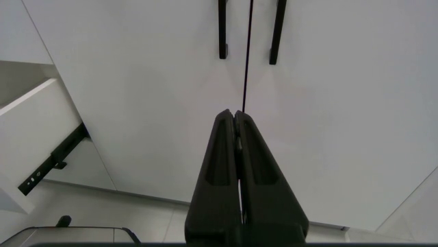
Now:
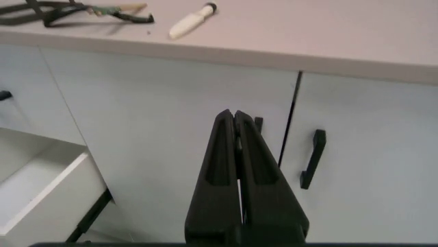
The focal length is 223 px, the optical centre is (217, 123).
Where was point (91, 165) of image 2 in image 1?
[61, 92]
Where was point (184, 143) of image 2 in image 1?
[153, 36]
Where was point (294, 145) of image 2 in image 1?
[258, 15]
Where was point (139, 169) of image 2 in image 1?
[111, 84]
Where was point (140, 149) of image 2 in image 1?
[110, 55]
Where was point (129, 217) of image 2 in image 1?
[107, 157]
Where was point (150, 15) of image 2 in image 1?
out of view
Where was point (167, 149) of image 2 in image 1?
[137, 49]
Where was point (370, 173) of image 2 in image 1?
[330, 38]
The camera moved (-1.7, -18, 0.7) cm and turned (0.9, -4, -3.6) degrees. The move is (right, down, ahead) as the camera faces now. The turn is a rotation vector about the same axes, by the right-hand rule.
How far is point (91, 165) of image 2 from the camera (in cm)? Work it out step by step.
Match in image 1: (61, 92)
Lens distortion: small
Without the rotation = (61, 92) rotated by (-0.9, 4, 3.6) degrees = (85, 88)
Disparity in y = 88 - 165 = -77 px
Pixels from centre = 88 - 123 = -35 px
Depth = (focal length · move down - pixels from centre · move ahead) / disparity = (223 · (-18) - (-35) · 0.7) / (-77) = (-4014 - (-24.5)) / (-77) = -3989.5 / (-77) = 51.8 cm
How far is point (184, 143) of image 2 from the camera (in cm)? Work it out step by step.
Match in image 1: (153, 36)
Lens distortion: small
Without the rotation = (153, 36) rotated by (-0.9, 4, 3.6) degrees = (175, 38)
Disparity in y = 38 - 143 = -105 px
Pixels from centre = 38 - 123 = -85 px
Depth = (focal length · move down - pixels from centre · move ahead) / disparity = (223 · (-18) - (-85) · 0.7) / (-105) = (-4014 - (-59.5)) / (-105) = -3954.5 / (-105) = 37.7 cm
